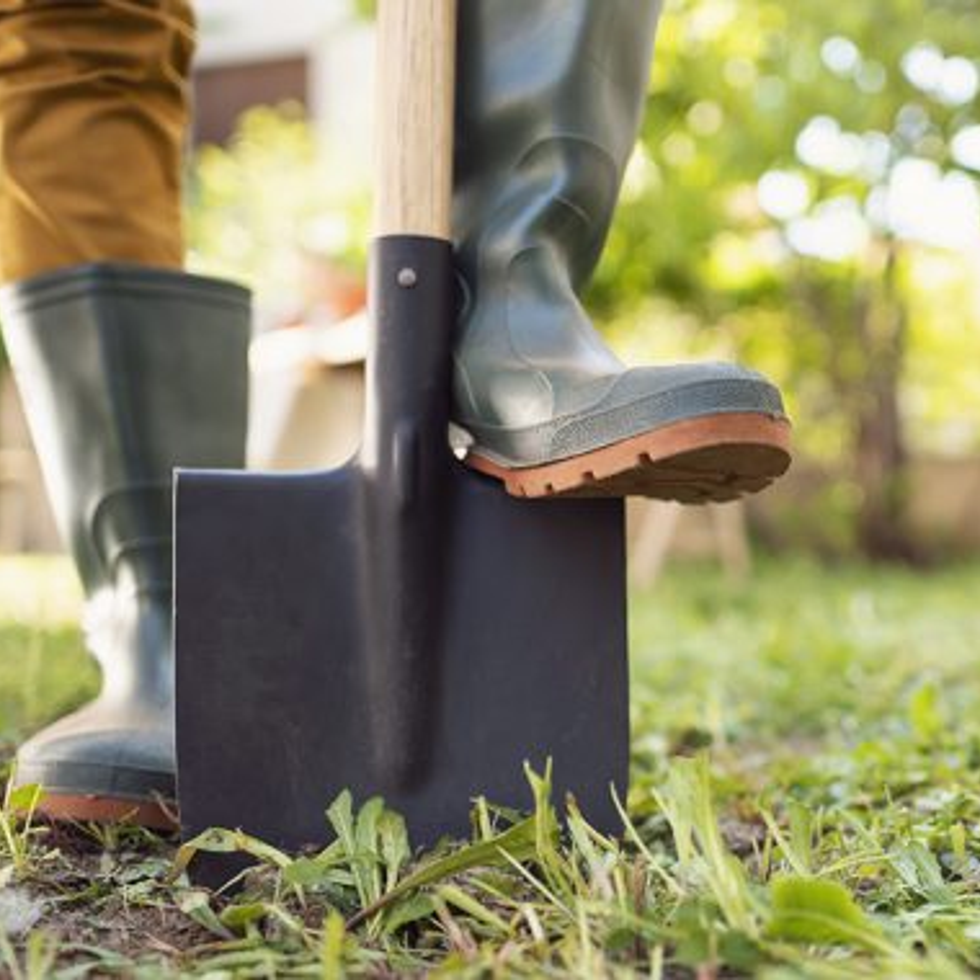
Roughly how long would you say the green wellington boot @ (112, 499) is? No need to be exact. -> 34 centimetres
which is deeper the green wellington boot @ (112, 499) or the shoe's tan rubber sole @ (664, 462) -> the green wellington boot
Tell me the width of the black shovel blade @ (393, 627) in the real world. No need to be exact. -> 27 centimetres
